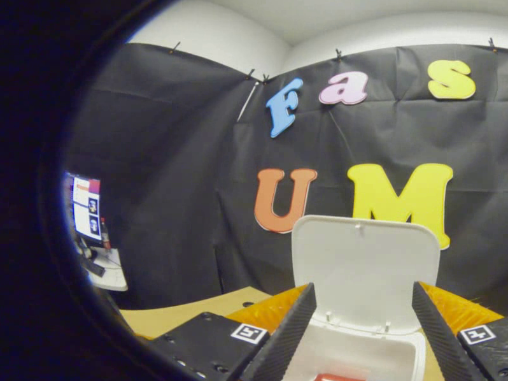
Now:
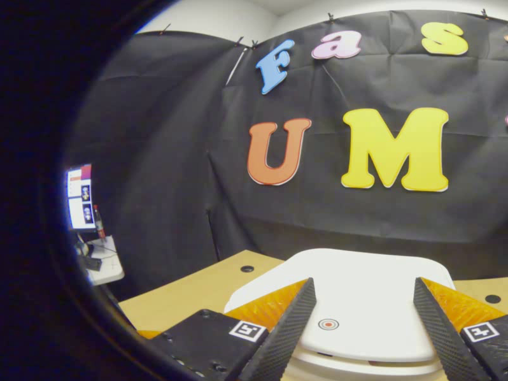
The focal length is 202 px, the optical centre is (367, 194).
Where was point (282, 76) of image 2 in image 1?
[290, 119]
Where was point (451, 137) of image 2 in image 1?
[454, 194]
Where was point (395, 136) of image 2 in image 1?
[398, 193]
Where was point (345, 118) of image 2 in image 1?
[349, 173]
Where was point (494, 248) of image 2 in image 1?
[493, 301]
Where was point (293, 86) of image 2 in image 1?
[301, 132]
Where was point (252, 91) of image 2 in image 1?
[261, 132]
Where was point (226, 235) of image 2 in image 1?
[232, 271]
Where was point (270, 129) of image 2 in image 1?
[278, 176]
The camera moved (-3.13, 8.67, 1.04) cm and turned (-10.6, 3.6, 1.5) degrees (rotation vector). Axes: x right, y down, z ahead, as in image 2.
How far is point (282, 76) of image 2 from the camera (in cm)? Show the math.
In image 1: (290, 119)
Lens distortion: too large to triangulate
Depth: about 71.4 cm
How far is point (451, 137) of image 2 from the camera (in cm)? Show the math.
In image 1: (454, 194)
Lens distortion: too large to triangulate
Depth: about 57.0 cm
